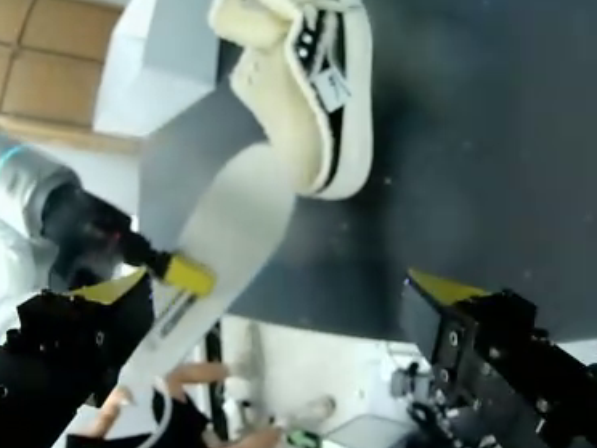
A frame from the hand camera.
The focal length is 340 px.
### Which is further into the scene, the spot at (56, 238) or the spot at (358, 355)?
A) the spot at (358, 355) B) the spot at (56, 238)
A) the spot at (358, 355)

### How far is the spot at (56, 238) located from the shoe at pixel (304, 85)?
A) 1.5 ft B) 0.9 ft C) 0.5 ft
B) 0.9 ft

### Is the shoe at pixel (304, 85) in excess of 0.55 ft from the lens?
A) No B) Yes
B) Yes

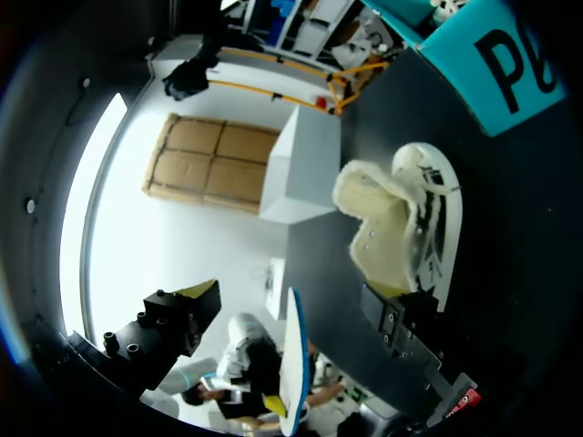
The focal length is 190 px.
### Which is further into the scene, the spot at (242, 151) or the shoe at pixel (428, 228)?
A) the spot at (242, 151) B) the shoe at pixel (428, 228)
A) the spot at (242, 151)

### How far is the spot at (202, 278) located from the shoe at pixel (428, 228)?
A) 19.0 ft B) 36.1 ft C) 10.0 ft D) 5.2 ft
D) 5.2 ft

### Is the spot at (424, 263) in excess of 0.3 ft from the lens?
A) No B) Yes
B) Yes

